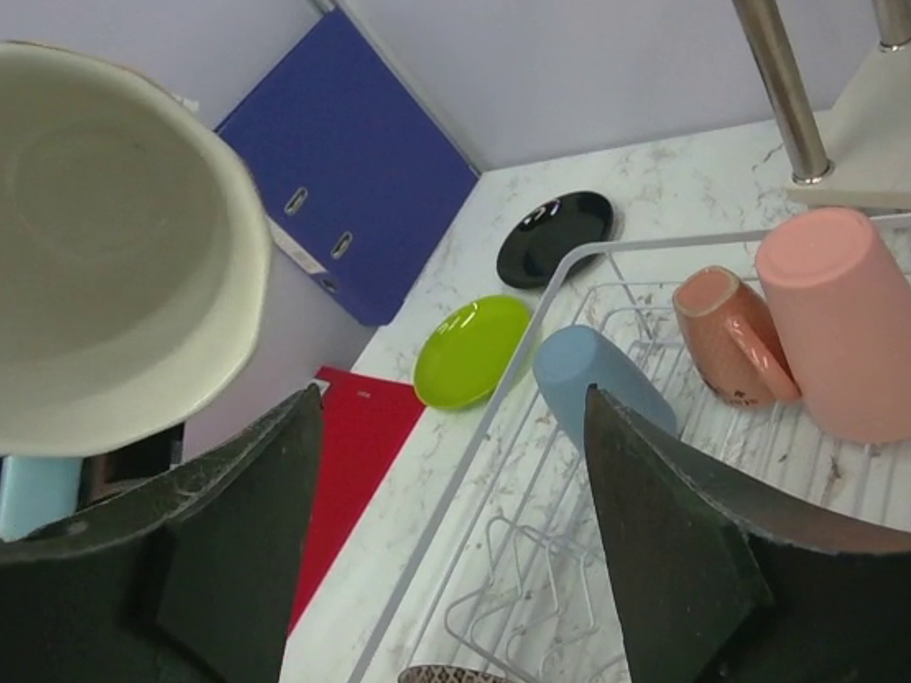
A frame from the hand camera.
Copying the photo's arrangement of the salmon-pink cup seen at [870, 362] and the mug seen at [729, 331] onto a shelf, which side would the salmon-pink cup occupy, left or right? right
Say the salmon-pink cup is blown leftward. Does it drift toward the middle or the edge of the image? the middle
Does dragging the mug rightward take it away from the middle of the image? yes
